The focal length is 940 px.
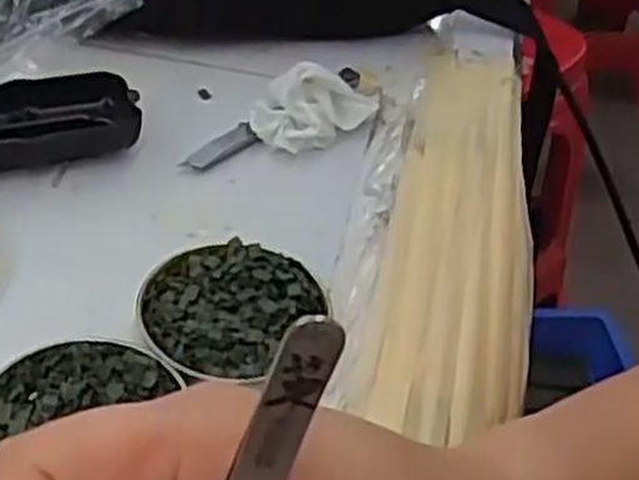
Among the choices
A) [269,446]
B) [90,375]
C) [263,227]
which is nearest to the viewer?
[269,446]

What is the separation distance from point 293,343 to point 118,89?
366mm

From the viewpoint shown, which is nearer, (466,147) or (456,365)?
(456,365)

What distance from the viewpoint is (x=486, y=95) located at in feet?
1.82

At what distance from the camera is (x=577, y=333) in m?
1.24

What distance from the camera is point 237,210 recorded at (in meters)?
0.45

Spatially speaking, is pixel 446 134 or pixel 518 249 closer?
pixel 518 249

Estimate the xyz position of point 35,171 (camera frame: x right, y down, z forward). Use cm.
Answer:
(-14.1, -3.4, 45.6)

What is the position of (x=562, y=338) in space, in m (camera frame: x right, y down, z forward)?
(0.309, 0.124, 1.228)

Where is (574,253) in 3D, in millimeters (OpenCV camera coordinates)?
(433, 21, 1627)

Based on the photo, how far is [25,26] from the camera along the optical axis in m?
0.52

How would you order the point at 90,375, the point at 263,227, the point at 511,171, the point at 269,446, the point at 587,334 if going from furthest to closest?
the point at 587,334, the point at 511,171, the point at 263,227, the point at 90,375, the point at 269,446

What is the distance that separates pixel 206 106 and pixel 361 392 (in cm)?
21.4

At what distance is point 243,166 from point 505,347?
0.539ft

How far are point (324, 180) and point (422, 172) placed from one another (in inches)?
2.00

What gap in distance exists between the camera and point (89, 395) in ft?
1.15

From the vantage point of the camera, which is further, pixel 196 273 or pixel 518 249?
pixel 518 249

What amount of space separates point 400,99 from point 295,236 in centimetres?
13.8

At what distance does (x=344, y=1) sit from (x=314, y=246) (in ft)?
0.80

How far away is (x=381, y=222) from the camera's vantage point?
0.45 m

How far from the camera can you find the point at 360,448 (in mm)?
186

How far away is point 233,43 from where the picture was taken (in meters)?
0.57

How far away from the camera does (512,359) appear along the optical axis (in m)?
0.39
